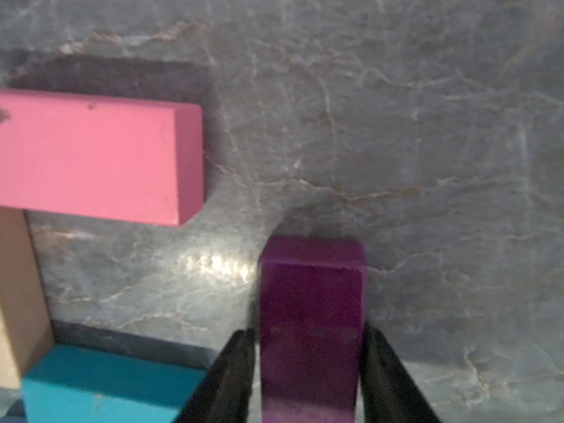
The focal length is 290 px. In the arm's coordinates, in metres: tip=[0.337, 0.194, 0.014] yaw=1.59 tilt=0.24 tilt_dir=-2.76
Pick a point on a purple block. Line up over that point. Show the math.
Purple block: at (311, 272)
Going straight down, the gripper lands at: (304, 351)
Offset right in the image ≈ 0.004 m
Offset up in the image ≈ 0.032 m
Image right, in the arm's axes = (cos(yaw), sin(yaw)) = (cos(1.59), sin(1.59)) = (-0.019, 1.000)
Image up, in the arm's axes = (-sin(yaw), cos(yaw)) = (-1.000, -0.019)
Move = offset right × image right + offset up × image up = 0.004 × (-0.019, 1.000) + 0.032 × (-1.000, -0.019) = (-0.032, 0.003) m
New position = tip + move = (0.337, 0.194) + (-0.032, 0.003) = (0.305, 0.197) m
Length of the move = √((-0.032)² + 0.003²) = 0.032 m
Lined up before the move (within 0.02 m)? 0.032 ≥ 0.02, so no
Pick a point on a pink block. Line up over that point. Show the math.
Pink block: at (93, 156)
Going straight down, the gripper lands at: (304, 351)
Offset right in the image ≈ -0.052 m
Offset up in the image ≈ 0.060 m
Image right, in the arm's axes = (cos(yaw), sin(yaw)) = (cos(1.59), sin(1.59)) = (-0.019, 1.000)
Image up, in the arm's axes = (-sin(yaw), cos(yaw)) = (-1.000, -0.019)
Move = offset right × image right + offset up × image up = -0.052 × (-0.019, 1.000) + 0.060 × (-1.000, -0.019) = (-0.059, -0.053) m
New position = tip + move = (0.337, 0.194) + (-0.059, -0.053) = (0.278, 0.141) m
Length of the move = √((-0.059)² + (-0.053)²) = 0.079 m
Lined up before the move (within 0.02 m)? 0.079 ≥ 0.02, so no
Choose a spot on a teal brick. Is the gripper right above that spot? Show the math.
Teal brick: at (105, 401)
Going straight down, the gripper lands at: (304, 351)
Offset right in the image ≈ -0.063 m
Offset up in the image ≈ -0.016 m
Image right, in the arm's axes = (cos(yaw), sin(yaw)) = (cos(1.59), sin(1.59)) = (-0.019, 1.000)
Image up, in the arm's axes = (-sin(yaw), cos(yaw)) = (-1.000, -0.019)
Move = offset right × image right + offset up × image up = -0.063 × (-0.019, 1.000) + (-0.016) × (-1.000, -0.019) = (0.017, -0.063) m
New position = tip + move = (0.337, 0.194) + (0.017, -0.063) = (0.354, 0.131) m
Length of the move = √(0.017² + (-0.063)²) = 0.065 m
Lined up (within 0.02 m)? 0.065 ≥ 0.02, so no
